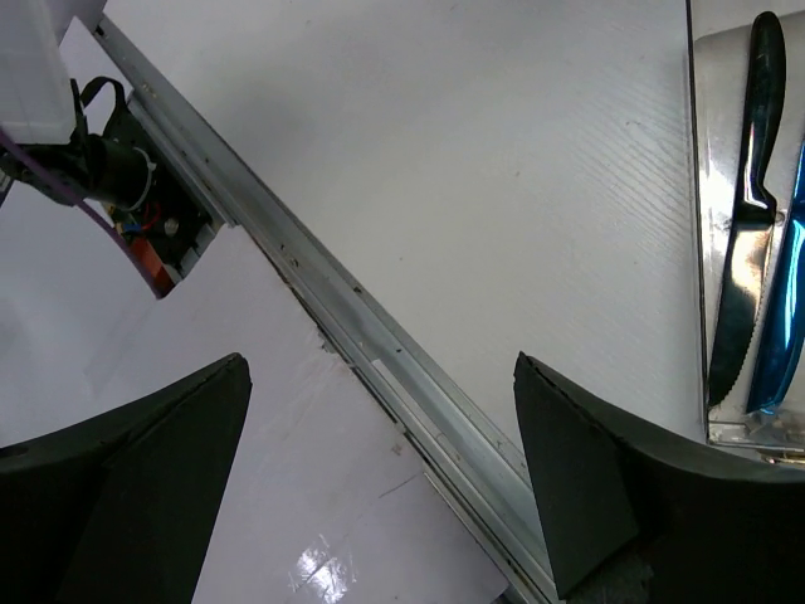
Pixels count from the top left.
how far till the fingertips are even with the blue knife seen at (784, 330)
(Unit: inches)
2.8 inches.
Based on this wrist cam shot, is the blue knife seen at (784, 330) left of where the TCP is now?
No.
